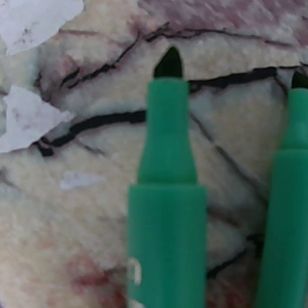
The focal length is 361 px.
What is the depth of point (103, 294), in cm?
9.6
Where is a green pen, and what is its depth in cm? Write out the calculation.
Position in the image: (166, 199)
Opposite edges: (127, 224), (206, 225)
Apparent span = √((206 - 127)² + (225 - 224)²) = 79 px
Real span ≈ 1.4 cm
Depth = focal length · real span / apparent span = 361 · 1.4 / 79 = 6.4 cm
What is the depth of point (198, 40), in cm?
11.3
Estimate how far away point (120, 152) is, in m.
0.104
